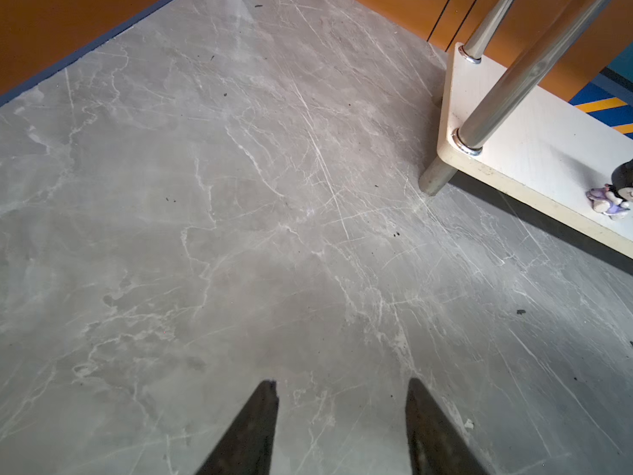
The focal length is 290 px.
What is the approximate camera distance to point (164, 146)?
24.8cm

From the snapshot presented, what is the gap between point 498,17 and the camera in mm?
287

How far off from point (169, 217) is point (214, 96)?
13.2cm

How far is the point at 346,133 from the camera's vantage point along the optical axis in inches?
12.18

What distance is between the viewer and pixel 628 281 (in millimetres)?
316

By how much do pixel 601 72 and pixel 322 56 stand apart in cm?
47.6

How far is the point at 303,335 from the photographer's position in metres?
0.205

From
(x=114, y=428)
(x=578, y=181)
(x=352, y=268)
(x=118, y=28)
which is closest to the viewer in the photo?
(x=114, y=428)

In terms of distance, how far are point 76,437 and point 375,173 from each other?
0.274 m

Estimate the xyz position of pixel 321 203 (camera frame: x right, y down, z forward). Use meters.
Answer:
(0.006, -0.029, 0.259)

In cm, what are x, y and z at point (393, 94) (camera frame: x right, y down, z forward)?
(10.2, -17.6, 36.6)

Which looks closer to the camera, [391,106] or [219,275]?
[219,275]

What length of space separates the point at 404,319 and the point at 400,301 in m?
0.014

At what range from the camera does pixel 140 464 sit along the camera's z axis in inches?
6.25

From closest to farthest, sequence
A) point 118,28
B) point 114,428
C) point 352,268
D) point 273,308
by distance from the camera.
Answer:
point 114,428
point 273,308
point 352,268
point 118,28

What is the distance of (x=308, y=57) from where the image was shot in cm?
35.5

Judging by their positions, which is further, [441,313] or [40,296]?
[441,313]

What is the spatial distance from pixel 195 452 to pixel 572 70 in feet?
2.259

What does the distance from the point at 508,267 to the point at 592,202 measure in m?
0.097

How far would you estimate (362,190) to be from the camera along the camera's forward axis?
278 mm

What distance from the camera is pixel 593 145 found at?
1.021 ft

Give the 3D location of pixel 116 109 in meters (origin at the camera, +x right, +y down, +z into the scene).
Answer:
(-0.165, -0.100, 0.253)

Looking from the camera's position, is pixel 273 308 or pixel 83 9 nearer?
pixel 273 308
